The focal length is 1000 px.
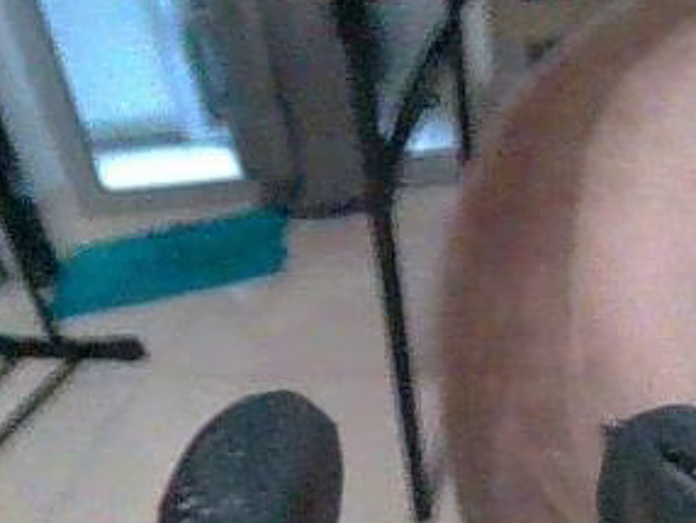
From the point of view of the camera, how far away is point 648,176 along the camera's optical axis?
22.59 inches

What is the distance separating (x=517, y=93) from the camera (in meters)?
0.679

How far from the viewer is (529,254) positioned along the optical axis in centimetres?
55.7

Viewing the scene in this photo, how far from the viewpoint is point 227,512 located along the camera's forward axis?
73mm

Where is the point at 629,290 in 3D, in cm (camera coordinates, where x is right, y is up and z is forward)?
(15.3, -1.6, 53.5)

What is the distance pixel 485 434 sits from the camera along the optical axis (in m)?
0.529

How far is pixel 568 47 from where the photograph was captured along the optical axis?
0.692 metres

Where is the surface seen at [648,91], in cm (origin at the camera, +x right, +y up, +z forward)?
(18.5, 10.4, 61.7)

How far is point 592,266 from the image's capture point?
54.1 centimetres

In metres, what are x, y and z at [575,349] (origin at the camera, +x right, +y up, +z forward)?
(0.121, -0.047, 0.522)

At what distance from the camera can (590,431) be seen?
1.668ft

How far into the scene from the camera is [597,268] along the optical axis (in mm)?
541
